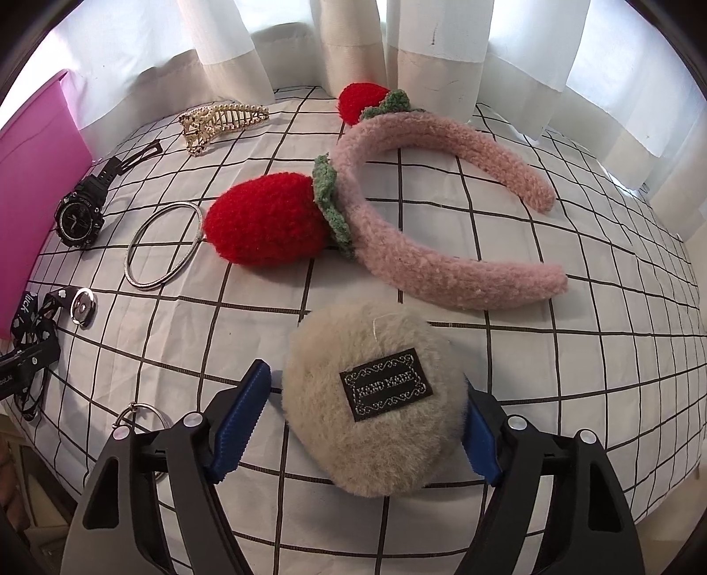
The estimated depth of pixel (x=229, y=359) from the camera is 12 centimeters.
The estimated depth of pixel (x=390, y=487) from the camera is 8 centimeters.
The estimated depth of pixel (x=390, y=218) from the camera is 15 centimeters.
